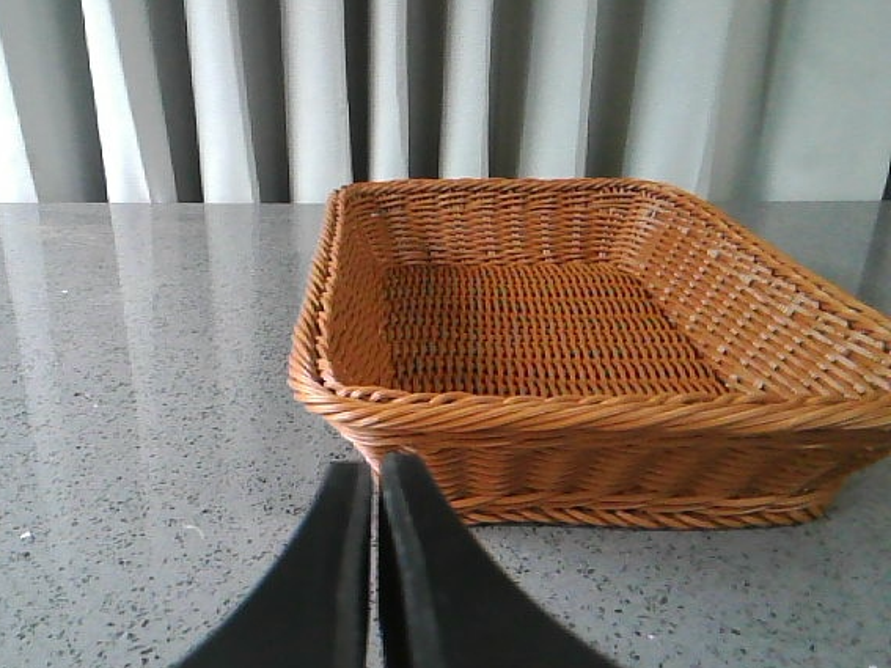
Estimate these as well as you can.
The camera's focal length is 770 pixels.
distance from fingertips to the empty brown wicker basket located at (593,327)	366 millimetres
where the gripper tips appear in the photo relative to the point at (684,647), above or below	above
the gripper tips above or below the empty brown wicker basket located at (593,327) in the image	below
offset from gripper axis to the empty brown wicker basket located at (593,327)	right by 126 millimetres and down by 94 millimetres
